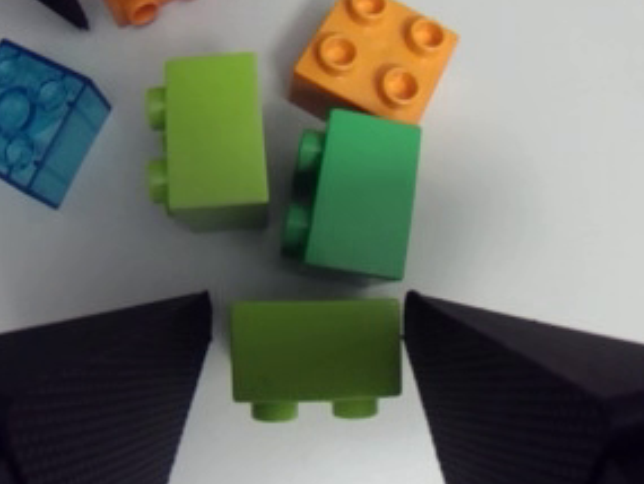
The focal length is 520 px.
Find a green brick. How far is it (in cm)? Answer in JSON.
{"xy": [317, 353], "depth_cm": 8.9}
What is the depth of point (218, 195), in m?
0.095
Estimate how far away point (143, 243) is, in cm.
12.2
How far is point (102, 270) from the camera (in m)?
0.119
